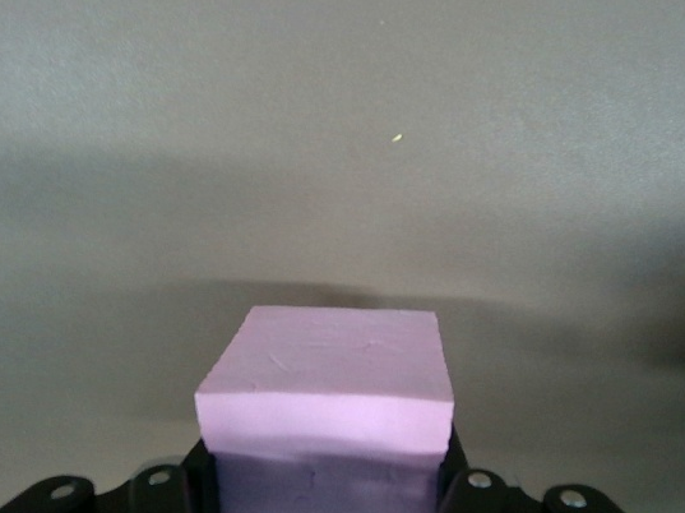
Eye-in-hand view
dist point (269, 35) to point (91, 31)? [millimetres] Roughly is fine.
74 mm.

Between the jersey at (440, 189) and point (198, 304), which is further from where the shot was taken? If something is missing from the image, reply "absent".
absent

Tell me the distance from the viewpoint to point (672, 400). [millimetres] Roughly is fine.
231 mm.

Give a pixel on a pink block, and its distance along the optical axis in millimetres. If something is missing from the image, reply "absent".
(325, 428), 122 mm

